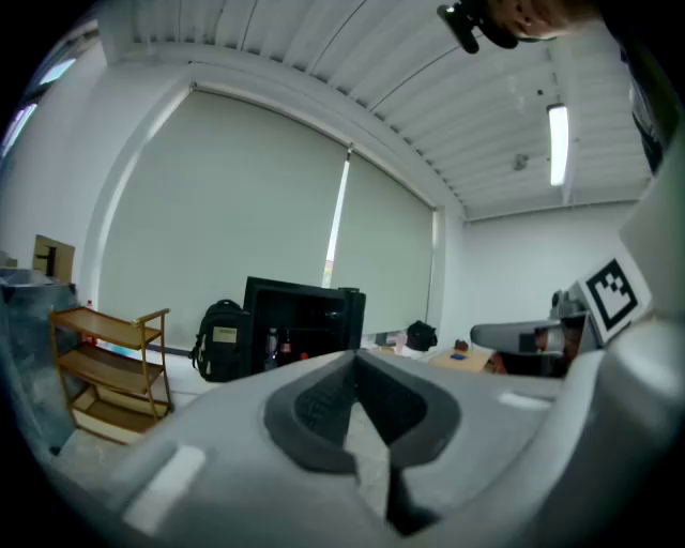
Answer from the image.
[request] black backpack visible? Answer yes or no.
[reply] yes
